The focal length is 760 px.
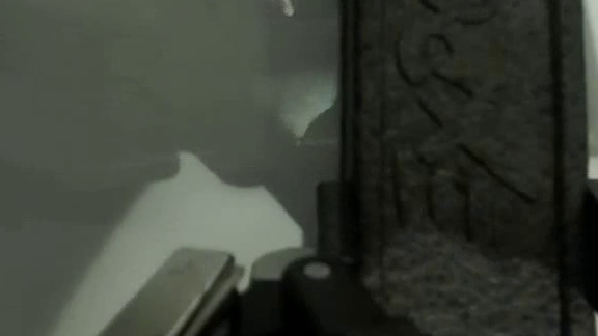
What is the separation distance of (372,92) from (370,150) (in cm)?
1.2

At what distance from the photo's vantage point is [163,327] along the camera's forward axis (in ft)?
0.355

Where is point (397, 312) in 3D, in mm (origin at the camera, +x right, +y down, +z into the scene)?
(20, 29, 152)

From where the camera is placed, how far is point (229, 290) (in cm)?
11.8

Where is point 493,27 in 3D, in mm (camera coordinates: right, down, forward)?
(41, -30, 157)

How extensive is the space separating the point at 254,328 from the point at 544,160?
0.073 m

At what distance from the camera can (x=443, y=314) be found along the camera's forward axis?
0.151 metres

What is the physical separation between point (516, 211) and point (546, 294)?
18mm

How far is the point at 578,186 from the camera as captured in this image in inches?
6.03

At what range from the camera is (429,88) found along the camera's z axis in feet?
0.511

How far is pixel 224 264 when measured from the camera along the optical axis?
4.81 inches

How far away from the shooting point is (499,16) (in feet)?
0.518

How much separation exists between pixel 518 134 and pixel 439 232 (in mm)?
26

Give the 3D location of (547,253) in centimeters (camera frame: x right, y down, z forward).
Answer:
(5.0, 1.7, 15.3)

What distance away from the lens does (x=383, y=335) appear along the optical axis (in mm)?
99

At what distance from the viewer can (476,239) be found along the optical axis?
0.153 metres
